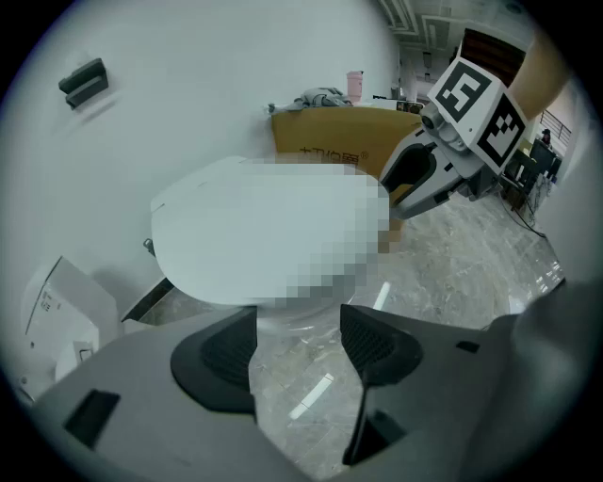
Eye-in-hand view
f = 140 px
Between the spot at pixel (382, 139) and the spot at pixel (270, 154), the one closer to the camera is the spot at pixel (382, 139).
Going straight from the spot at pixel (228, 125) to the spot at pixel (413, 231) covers 126.6 cm.
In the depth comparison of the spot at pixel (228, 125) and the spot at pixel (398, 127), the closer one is the spot at pixel (398, 127).
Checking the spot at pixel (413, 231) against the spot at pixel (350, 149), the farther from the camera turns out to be the spot at pixel (413, 231).
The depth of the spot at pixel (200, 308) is 59.2 cm.
